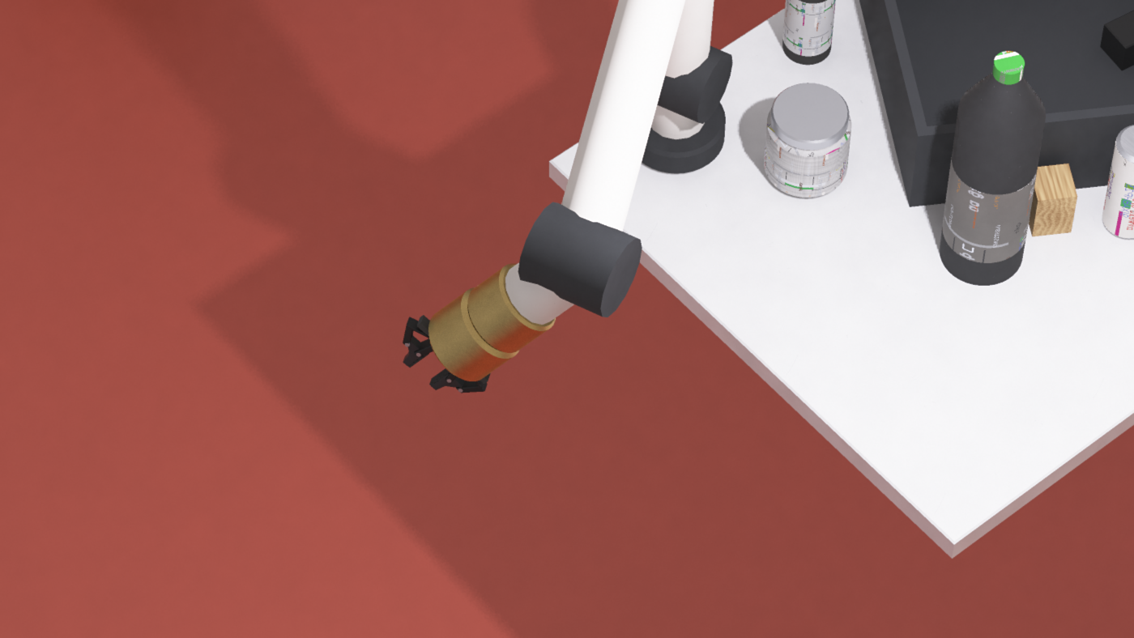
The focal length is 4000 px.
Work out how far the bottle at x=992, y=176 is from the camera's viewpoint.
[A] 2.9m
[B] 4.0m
B
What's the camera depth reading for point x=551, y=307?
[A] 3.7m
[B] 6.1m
A
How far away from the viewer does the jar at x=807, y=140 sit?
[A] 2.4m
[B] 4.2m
B
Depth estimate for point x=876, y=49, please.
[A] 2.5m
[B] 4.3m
B
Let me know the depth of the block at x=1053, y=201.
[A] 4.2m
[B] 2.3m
A
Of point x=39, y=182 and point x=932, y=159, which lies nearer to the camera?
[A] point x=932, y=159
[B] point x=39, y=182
A
